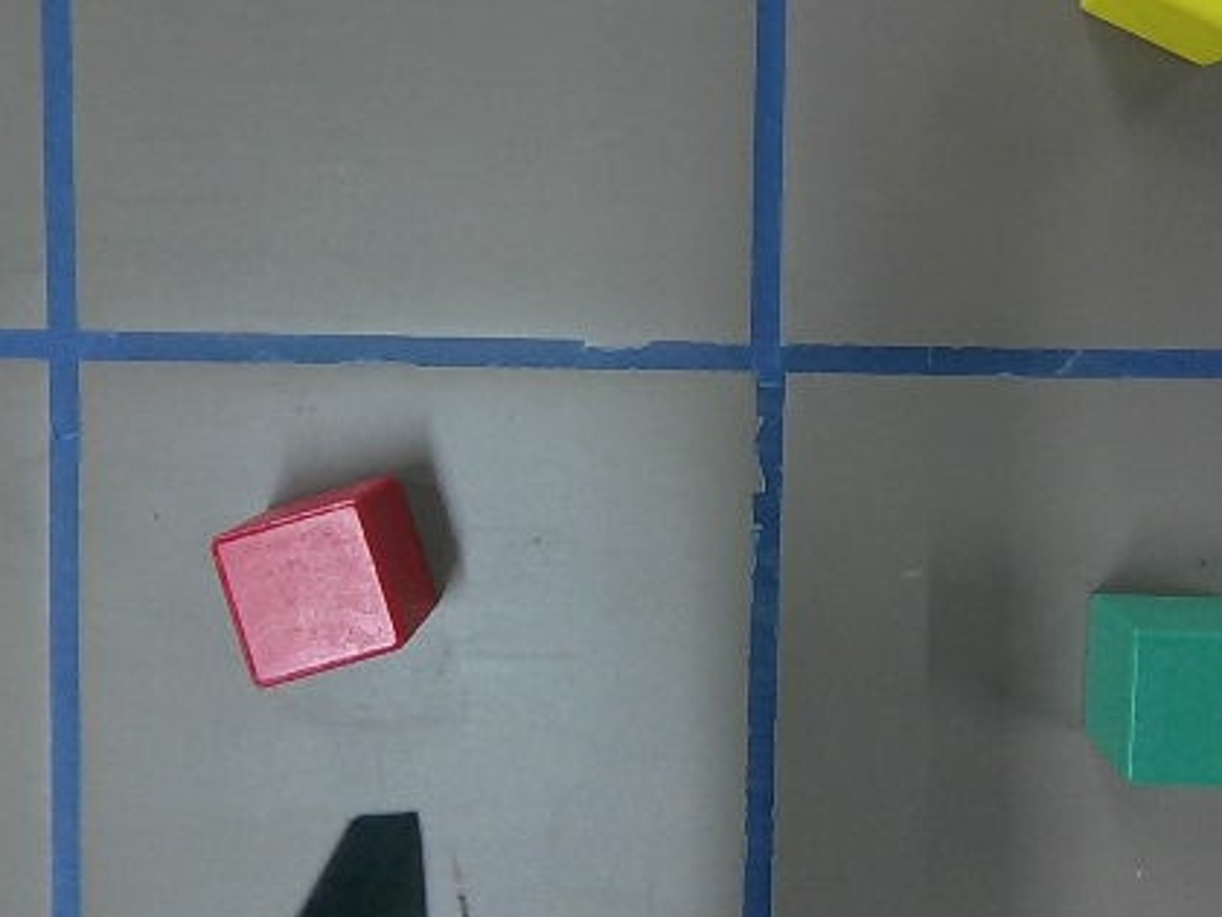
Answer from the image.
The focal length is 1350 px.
Operator: which way must the green block at pixel (1185, 688) travel sideways to end up centred in the photo?
Robot: left
Operator: In this gripper camera view, is the red block at pixel (324, 580) narrow enough to fit between fingers that open to 40 mm? Write 1 for yes and 0 for no.
Robot: 0
Operator: Toward which side of the frame must the red block at pixel (324, 580) be moved to get to the green block at pixel (1185, 688)? Say left or right.
Robot: right
